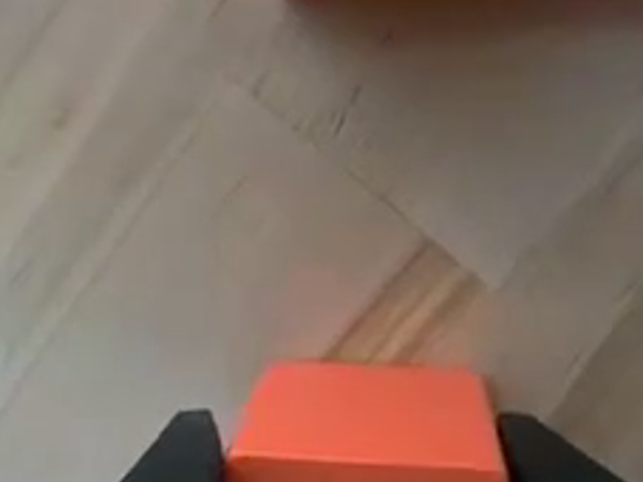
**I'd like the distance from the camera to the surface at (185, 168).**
approx. 11 cm

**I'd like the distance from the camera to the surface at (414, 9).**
approx. 11 cm

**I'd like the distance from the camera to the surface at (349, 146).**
approx. 11 cm

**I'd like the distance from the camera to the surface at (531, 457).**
approx. 9 cm

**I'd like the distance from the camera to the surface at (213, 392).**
approx. 12 cm

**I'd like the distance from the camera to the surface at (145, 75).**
approx. 11 cm

